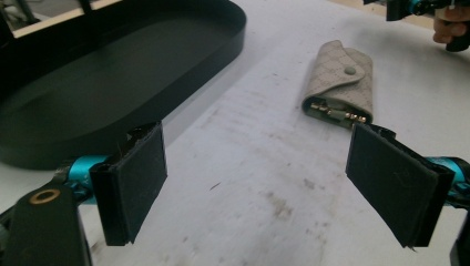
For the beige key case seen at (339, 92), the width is 57 mm.
